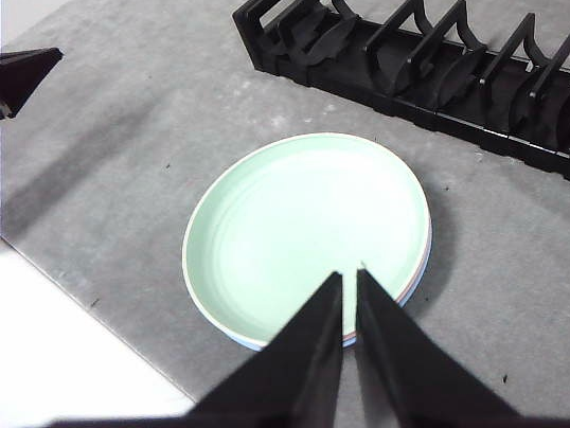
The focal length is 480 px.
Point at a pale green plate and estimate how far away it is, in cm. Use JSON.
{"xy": [312, 206], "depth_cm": 43.6}
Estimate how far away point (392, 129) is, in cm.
48.8
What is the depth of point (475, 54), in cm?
49.9
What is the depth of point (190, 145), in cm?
53.6
